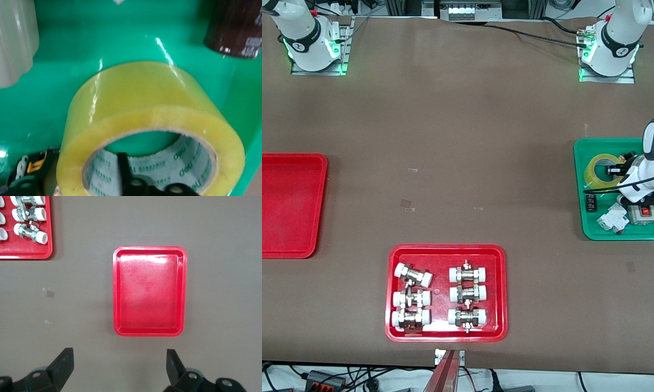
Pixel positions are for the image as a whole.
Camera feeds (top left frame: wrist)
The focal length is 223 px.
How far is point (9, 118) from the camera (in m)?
0.17
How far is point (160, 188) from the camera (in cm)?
16.6
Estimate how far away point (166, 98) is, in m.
0.11
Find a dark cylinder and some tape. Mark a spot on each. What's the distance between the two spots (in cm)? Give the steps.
Dark cylinder: at (248, 4), depth ≈ 10.4 cm
Tape: at (145, 98), depth ≈ 11.3 cm
Offset in the image plane ≈ 6.6 cm
Depth offset = 11.3 - 10.4 = 0.9 cm
Distance = √(offset in the image plane² + depth offset²) = √(6.6² + 0.9²) = 6.7 cm
